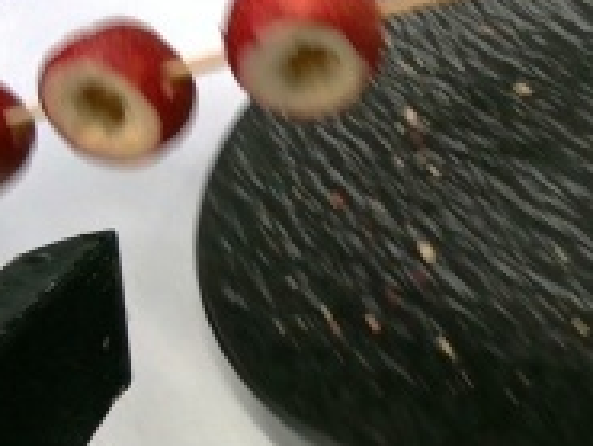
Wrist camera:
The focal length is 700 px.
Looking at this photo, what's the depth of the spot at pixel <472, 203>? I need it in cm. 20.3cm
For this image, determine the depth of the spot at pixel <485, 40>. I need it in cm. 24.3cm
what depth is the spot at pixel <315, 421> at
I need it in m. 0.165m
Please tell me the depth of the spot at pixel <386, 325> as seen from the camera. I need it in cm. 18.4cm
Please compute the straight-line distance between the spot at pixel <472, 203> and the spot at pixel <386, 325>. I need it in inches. 1.9in
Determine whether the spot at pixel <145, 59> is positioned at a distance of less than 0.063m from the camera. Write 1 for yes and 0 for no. 0
